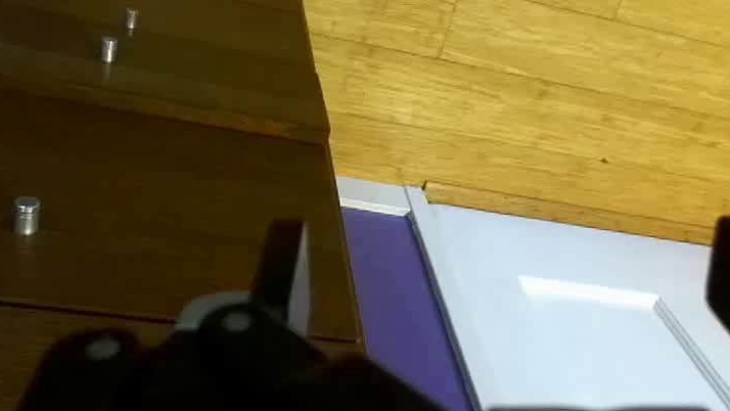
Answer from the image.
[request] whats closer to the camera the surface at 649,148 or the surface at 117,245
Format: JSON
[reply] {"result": "surface at 117,245"}
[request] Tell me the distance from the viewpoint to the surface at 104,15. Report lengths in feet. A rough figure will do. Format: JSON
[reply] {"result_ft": 2}
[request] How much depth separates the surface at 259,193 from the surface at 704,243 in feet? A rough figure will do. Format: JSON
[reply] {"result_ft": 4}
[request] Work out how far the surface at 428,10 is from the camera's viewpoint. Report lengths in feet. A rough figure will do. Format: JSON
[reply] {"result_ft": 4}
